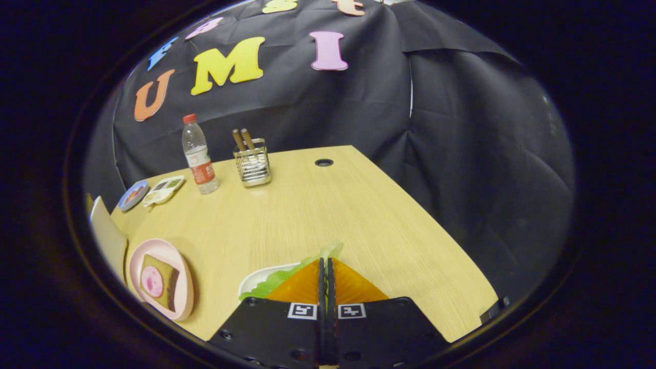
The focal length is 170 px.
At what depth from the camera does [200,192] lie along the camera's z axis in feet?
1.12

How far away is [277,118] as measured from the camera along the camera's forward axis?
0.64m

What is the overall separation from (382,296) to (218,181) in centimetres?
47.7

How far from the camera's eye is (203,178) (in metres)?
0.33

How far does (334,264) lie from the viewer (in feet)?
0.42

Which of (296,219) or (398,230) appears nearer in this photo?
(398,230)

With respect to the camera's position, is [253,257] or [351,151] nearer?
[253,257]

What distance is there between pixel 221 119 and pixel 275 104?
260mm

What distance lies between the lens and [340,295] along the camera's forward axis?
81 mm

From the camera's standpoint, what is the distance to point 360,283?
0.313ft

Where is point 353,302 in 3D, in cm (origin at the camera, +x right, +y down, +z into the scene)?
(1.2, 7.7, 7.4)

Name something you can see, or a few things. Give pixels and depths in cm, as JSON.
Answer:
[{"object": "pale wooden table", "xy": [328, 215], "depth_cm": 29.7}]

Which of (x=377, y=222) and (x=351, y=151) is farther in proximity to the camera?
(x=351, y=151)

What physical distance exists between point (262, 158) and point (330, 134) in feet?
1.50

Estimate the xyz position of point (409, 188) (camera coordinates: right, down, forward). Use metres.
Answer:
(0.428, 0.002, 0.857)

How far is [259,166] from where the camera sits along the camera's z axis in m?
0.38

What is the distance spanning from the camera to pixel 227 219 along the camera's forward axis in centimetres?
27.2

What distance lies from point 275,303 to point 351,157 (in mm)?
570
